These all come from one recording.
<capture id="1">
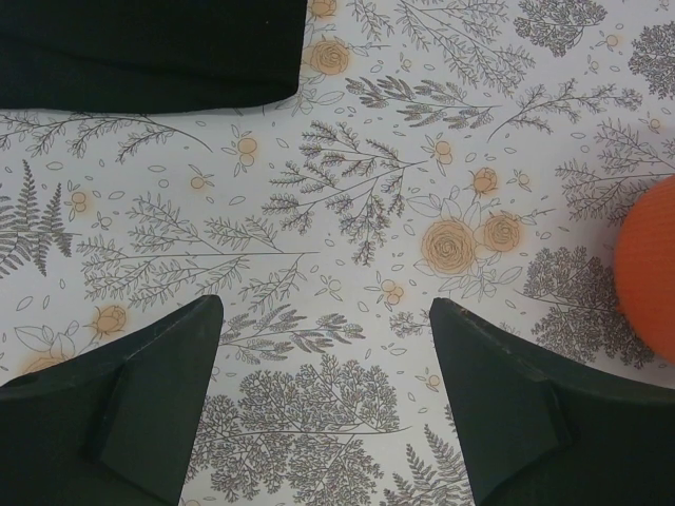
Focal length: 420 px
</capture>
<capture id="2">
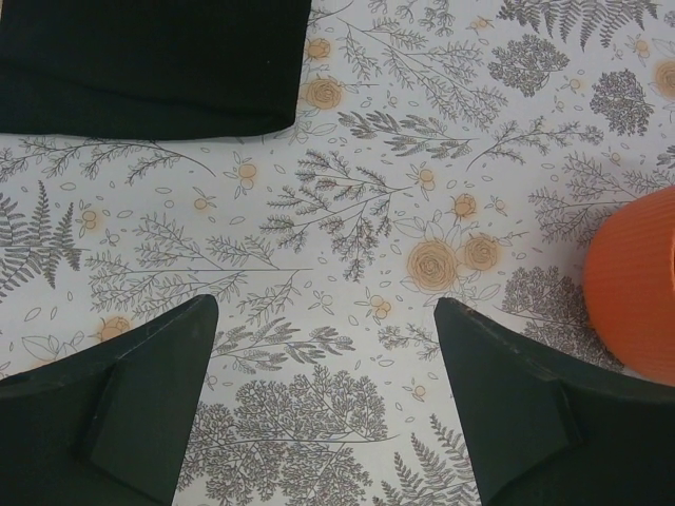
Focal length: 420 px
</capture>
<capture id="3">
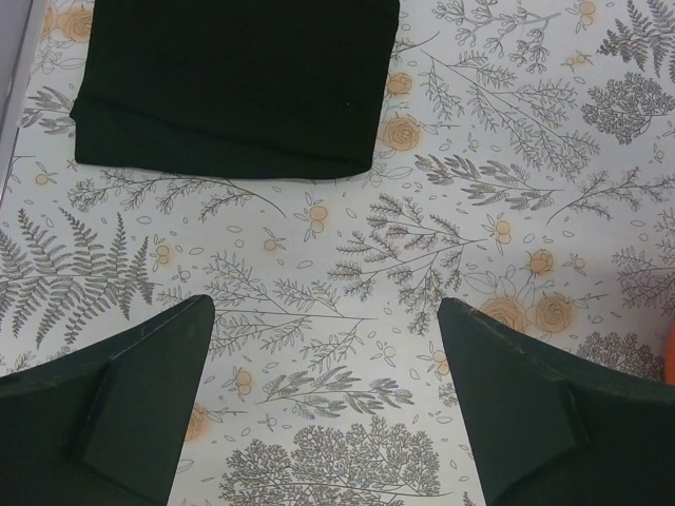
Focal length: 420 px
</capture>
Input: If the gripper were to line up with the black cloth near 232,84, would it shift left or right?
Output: Left
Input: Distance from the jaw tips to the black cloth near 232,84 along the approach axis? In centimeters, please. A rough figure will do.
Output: Approx. 20 cm
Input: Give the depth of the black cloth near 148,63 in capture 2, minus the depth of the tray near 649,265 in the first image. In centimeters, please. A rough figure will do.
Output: 5 cm
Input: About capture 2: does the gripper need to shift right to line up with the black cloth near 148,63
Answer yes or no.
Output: No
